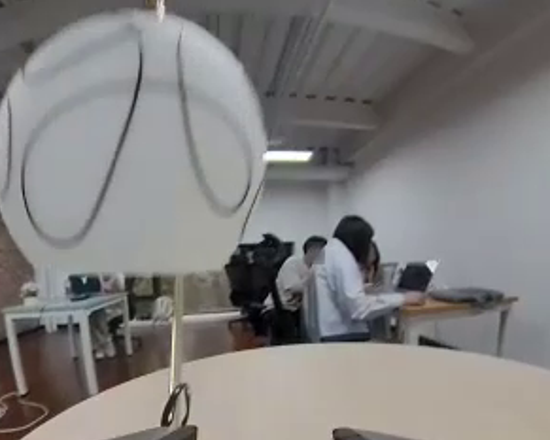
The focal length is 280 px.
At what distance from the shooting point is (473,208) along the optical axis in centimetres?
225.8

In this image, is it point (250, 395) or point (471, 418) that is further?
point (250, 395)

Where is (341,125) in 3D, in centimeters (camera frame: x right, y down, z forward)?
(81.4, -119.3, 357.0)

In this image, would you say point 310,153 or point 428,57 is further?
point 310,153

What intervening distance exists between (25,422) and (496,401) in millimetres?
2718

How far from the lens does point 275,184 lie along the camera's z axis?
4.993m

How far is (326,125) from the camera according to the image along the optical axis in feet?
11.680

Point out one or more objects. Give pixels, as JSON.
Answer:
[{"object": "globe", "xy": [131, 157]}]

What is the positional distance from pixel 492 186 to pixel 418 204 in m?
0.973

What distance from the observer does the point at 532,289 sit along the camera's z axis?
1637 millimetres

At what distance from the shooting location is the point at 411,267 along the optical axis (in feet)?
5.588

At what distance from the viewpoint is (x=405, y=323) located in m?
1.184

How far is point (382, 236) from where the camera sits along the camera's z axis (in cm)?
369.7

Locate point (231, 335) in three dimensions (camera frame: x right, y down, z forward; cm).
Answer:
(-63.3, 164.3, 384.5)

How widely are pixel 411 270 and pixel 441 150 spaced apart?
1602 millimetres

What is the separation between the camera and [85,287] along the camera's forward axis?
2.697 m

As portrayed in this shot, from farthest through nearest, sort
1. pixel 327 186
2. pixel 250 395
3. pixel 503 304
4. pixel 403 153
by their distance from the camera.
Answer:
pixel 327 186 → pixel 403 153 → pixel 503 304 → pixel 250 395

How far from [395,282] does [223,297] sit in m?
3.682
